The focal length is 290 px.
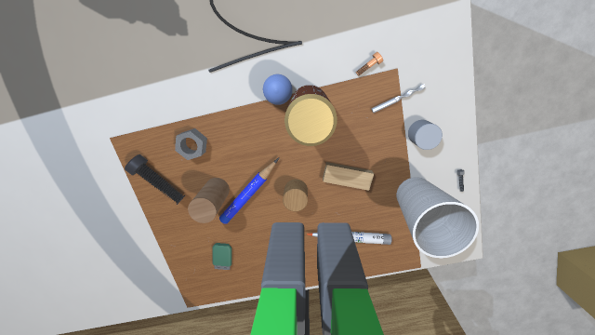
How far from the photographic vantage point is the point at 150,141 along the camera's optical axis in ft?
1.455

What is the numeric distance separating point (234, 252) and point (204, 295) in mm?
114

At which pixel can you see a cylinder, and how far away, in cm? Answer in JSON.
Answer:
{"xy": [295, 195], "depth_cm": 42.4}

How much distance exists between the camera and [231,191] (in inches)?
18.40

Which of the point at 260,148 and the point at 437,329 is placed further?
the point at 437,329

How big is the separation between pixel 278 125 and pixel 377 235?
23.8 cm

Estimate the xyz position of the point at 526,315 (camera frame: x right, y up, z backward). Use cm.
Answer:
(127.1, -82.2, -162.5)

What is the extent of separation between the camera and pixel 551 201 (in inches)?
54.77

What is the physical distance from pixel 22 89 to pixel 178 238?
0.314 m

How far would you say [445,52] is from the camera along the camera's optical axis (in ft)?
1.287

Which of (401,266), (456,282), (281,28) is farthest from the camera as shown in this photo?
(456,282)

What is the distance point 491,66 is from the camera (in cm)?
119.9

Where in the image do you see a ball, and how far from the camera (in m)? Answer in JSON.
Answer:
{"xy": [277, 89], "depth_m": 0.374}

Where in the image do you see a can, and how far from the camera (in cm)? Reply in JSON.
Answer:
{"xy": [310, 116], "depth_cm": 29.0}

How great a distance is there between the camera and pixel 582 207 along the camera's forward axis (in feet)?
4.582

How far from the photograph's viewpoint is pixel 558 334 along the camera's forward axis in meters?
1.663

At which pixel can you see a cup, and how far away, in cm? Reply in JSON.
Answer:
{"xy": [440, 222], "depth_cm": 41.7}

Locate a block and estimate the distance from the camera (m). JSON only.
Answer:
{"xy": [348, 176], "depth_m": 0.438}

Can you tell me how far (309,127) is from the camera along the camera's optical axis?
0.294 meters

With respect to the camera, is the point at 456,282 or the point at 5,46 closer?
the point at 5,46

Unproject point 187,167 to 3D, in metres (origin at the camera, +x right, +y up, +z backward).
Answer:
(-0.172, -0.001, -0.456)

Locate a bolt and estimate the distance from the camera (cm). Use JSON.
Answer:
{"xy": [370, 63], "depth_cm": 38.9}

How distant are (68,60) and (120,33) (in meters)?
0.087
